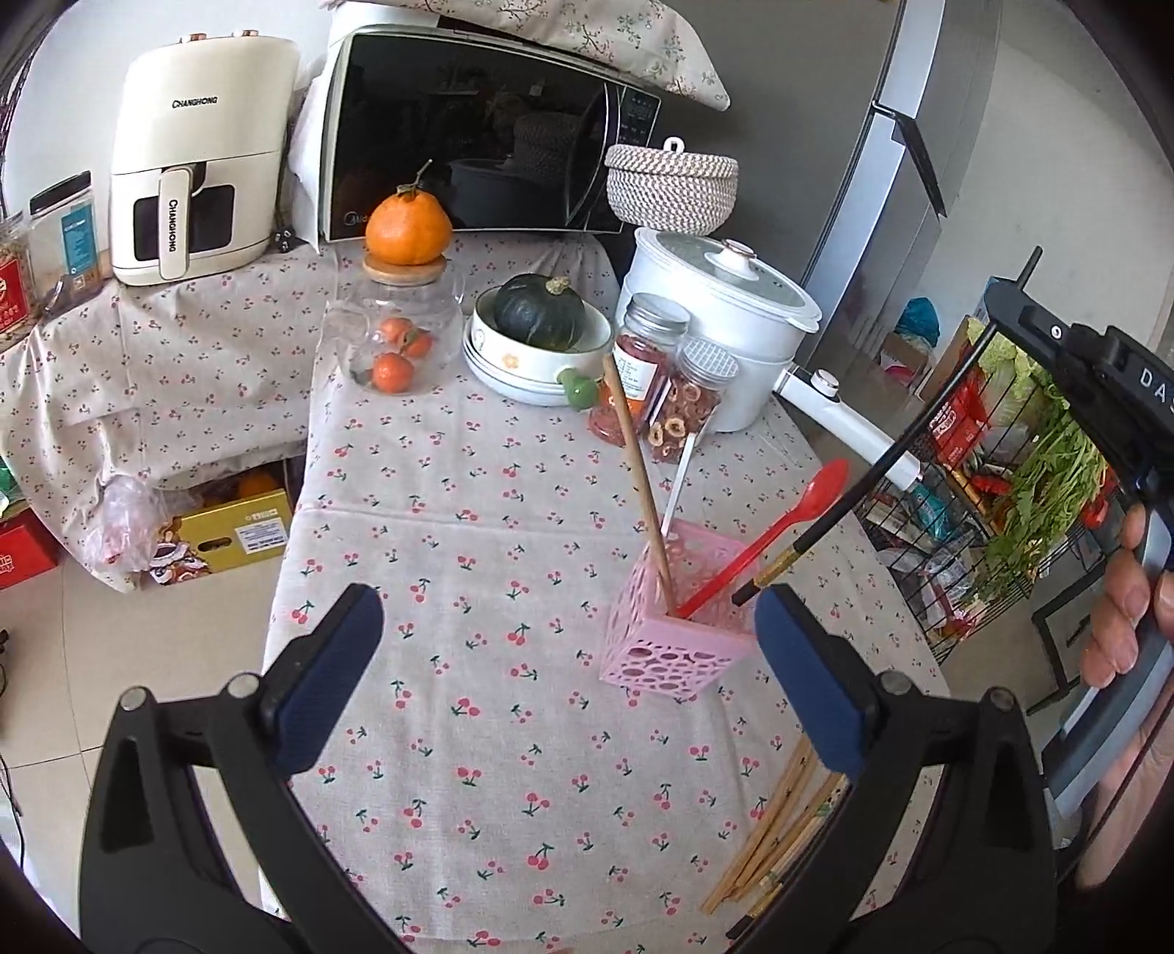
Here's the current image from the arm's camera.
viewer distance to the dark squash near (536,310):
0.428 m.
viewer distance to the red spoon:
0.231 m.
viewer distance to the fridge:
0.415 m.
the dark squash near (536,310) width:
0.095 m.
